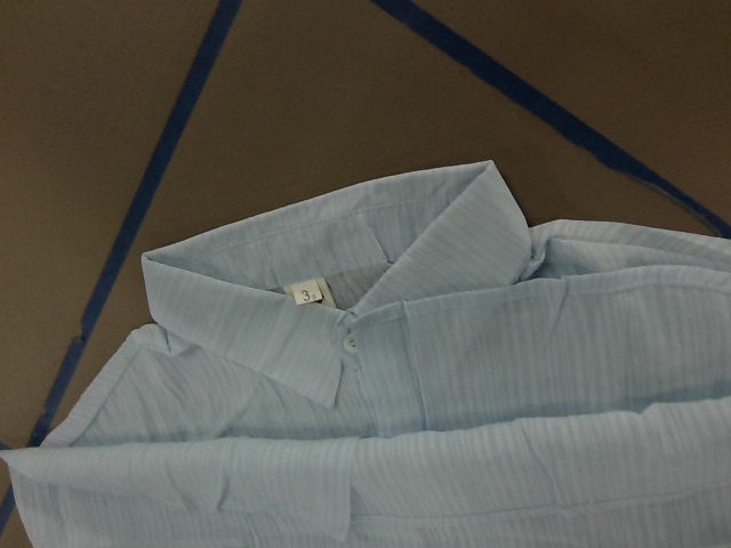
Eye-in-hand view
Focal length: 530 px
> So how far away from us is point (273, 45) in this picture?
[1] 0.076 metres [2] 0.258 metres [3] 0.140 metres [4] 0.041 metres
[2]
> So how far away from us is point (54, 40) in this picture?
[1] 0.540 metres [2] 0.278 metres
[2]
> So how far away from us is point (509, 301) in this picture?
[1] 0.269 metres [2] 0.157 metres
[1]
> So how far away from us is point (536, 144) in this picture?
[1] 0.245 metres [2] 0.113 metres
[1]
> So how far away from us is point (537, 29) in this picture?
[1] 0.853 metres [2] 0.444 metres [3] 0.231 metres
[3]
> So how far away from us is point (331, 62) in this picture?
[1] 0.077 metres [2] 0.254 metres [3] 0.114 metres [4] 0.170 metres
[2]
